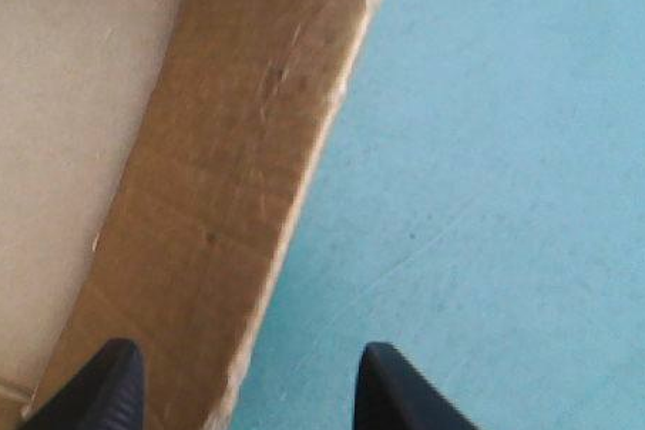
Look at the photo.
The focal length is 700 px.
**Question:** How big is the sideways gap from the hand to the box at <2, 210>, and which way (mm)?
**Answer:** Approximately 89 mm left.

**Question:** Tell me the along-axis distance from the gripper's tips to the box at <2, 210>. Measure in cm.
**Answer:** It's 13.6 cm.

